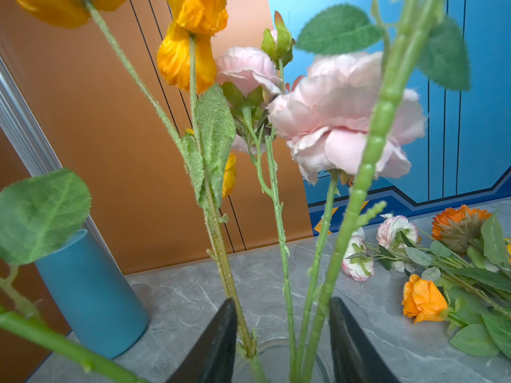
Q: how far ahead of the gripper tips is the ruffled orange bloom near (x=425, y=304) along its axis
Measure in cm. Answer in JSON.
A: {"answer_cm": 14.2}
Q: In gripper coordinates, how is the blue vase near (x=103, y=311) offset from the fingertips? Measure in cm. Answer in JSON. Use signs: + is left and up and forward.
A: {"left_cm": 30.3, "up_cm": -26.0, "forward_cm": 17.9}
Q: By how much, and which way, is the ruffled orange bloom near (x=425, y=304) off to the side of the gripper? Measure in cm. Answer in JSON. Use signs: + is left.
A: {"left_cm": -20.9}
